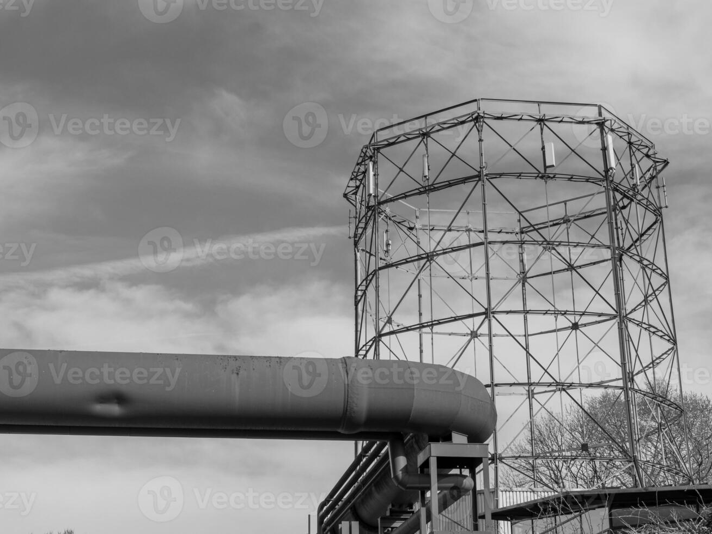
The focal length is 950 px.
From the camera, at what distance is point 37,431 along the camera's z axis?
14.1 metres

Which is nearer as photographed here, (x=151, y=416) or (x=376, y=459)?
(x=151, y=416)

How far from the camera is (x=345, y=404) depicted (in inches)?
531

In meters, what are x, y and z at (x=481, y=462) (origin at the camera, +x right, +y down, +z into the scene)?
(1.88, 2.92, 14.21)

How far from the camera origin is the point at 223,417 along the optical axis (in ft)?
44.5

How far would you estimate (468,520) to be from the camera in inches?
823

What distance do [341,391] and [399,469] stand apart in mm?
2018

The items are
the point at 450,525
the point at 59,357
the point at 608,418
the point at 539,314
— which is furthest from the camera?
the point at 608,418

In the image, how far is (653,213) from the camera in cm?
3192

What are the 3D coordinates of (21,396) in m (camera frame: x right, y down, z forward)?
(-4.58, 1.77, 12.98)

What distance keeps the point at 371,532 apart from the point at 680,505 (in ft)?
19.8

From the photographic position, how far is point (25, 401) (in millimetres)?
13018

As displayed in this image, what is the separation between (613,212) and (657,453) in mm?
10659

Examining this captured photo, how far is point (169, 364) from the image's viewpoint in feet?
43.6

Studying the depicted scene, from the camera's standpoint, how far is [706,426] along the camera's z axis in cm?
4674

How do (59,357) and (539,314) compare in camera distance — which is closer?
(59,357)

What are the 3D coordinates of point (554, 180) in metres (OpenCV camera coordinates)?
(6.27, -2.74, 30.10)

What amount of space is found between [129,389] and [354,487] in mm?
6430

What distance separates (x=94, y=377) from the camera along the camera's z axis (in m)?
13.1

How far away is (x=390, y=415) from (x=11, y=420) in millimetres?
5358

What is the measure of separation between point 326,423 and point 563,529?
381 inches

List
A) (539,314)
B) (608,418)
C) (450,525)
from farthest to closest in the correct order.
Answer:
1. (608,418)
2. (539,314)
3. (450,525)
